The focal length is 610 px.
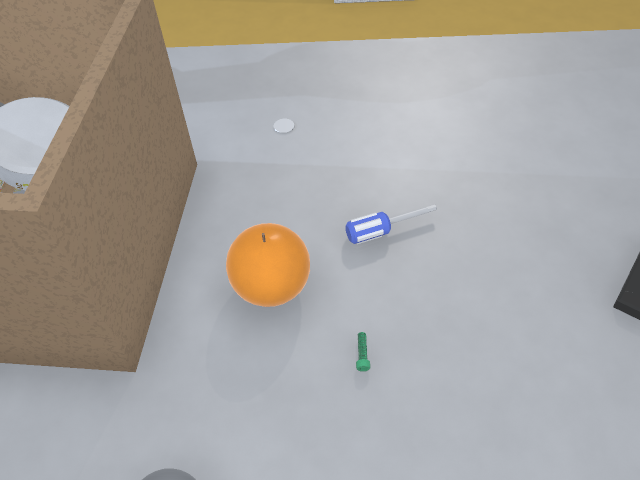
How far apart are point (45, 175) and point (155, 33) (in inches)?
8.60

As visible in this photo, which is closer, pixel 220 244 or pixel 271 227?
pixel 271 227

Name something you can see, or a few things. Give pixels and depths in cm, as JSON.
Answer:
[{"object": "screwdriver", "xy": [377, 224], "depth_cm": 60.6}]

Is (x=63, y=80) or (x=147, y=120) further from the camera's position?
(x=63, y=80)

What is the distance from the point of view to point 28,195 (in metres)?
0.375

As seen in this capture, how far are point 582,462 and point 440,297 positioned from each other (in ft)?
0.596

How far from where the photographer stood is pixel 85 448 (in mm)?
500

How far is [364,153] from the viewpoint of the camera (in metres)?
0.701

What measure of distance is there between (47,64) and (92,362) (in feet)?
0.951

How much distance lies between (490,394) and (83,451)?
343 millimetres

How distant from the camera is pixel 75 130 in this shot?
411 mm

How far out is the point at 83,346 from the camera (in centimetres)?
50.8

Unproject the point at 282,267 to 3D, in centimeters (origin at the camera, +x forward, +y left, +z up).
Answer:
(52.9, 3.3, -2.4)

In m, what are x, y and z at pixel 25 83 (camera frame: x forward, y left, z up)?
(0.608, 0.295, 0.157)

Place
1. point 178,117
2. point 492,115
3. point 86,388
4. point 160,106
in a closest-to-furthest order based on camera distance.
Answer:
point 86,388
point 160,106
point 178,117
point 492,115

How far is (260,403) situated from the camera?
51.9 cm

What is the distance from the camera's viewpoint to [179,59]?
0.824m

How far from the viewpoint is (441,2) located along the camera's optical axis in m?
2.035
